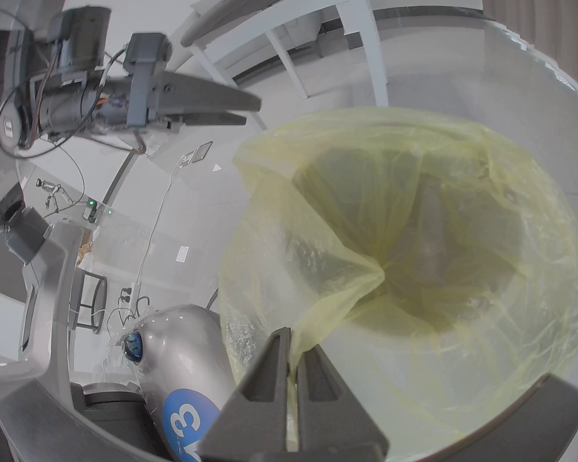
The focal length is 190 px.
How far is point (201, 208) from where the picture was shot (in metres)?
0.717

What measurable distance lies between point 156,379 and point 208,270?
1.355ft

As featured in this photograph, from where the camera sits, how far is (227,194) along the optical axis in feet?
2.185

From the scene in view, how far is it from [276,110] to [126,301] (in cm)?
117.5

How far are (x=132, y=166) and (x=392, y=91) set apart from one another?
134.38 inches

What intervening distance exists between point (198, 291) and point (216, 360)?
443 millimetres

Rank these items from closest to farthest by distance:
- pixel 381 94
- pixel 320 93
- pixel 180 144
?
pixel 381 94, pixel 320 93, pixel 180 144

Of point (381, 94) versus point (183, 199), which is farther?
point (183, 199)

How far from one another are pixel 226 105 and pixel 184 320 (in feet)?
0.773

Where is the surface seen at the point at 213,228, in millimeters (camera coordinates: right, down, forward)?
(-264, -9, 626)

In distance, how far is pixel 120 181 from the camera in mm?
2321

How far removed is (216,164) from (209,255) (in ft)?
1.516

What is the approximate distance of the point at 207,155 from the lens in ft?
2.955

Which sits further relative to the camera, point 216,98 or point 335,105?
point 335,105

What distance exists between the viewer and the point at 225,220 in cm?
61.1

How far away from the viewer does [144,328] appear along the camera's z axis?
0.205m

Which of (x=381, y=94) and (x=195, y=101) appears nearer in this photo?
(x=195, y=101)

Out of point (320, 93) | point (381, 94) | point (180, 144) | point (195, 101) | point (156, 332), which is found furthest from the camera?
point (180, 144)

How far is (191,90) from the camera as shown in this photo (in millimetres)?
97

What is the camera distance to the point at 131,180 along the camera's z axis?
1.822 meters

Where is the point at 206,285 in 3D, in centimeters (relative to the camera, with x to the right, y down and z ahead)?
(-25.4, 16.9, 53.3)

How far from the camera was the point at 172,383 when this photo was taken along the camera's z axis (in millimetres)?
149

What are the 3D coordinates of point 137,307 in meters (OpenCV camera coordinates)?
(-0.722, 0.357, 0.690)
